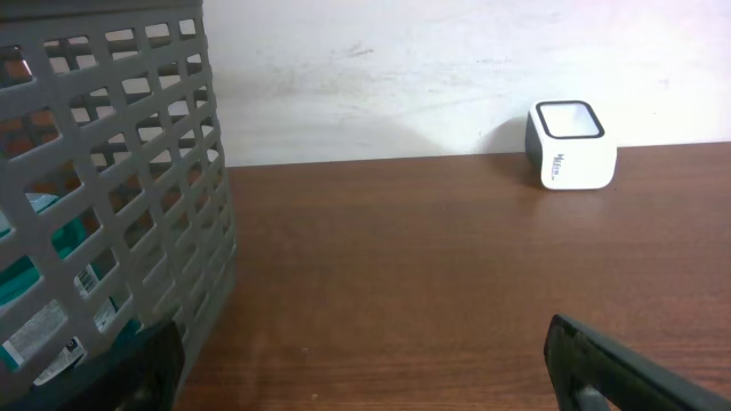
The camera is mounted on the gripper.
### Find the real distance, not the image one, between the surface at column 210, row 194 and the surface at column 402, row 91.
37 centimetres.

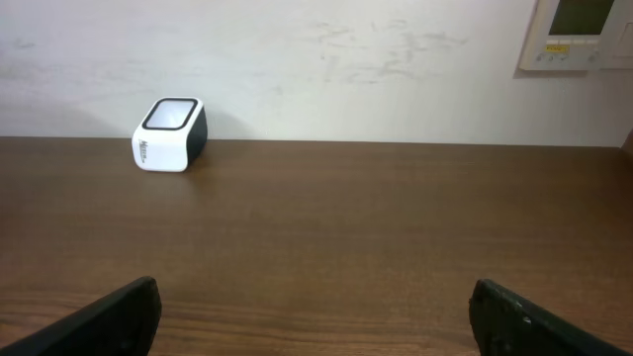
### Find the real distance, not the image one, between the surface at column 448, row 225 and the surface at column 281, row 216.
21 centimetres.

